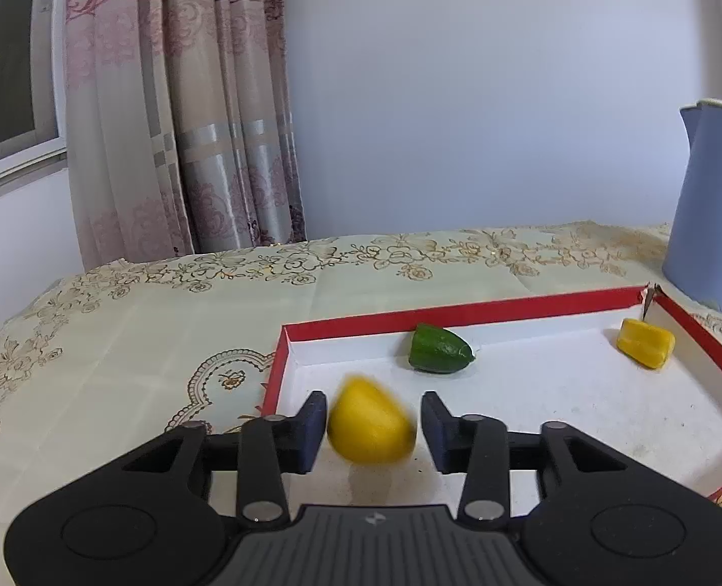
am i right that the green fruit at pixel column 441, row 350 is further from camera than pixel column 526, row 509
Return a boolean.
True
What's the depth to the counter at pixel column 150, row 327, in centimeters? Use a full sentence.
The distance between the lens and the counter at pixel column 150, row 327 is 33.7 cm.
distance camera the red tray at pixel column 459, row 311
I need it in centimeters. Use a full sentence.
From the lens, the red tray at pixel column 459, row 311 is about 26.9 cm away.
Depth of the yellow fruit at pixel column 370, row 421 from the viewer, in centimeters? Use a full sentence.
The yellow fruit at pixel column 370, row 421 appears at a camera distance of 12.8 cm.
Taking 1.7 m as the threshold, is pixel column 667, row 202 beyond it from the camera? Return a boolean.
False
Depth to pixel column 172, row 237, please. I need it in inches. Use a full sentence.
Seen from the camera, pixel column 172, row 237 lies at a depth of 28.1 in.
